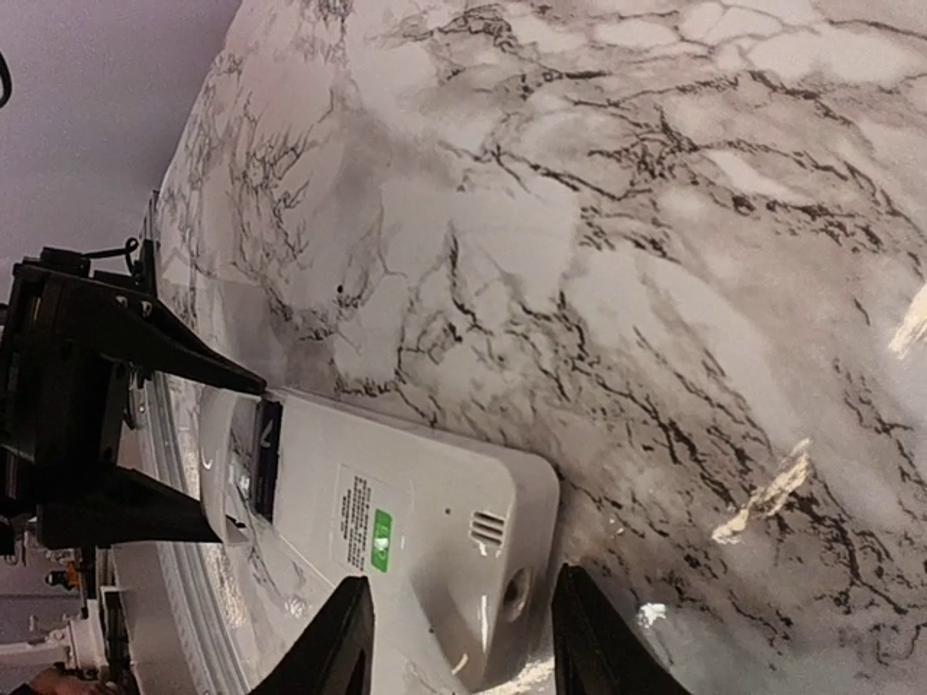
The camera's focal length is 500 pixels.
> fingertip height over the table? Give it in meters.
0.018 metres.
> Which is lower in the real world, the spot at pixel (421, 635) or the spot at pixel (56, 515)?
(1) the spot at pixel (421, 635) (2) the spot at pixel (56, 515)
(1) the spot at pixel (421, 635)
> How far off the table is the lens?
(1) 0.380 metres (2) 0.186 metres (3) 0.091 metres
(3) 0.091 metres
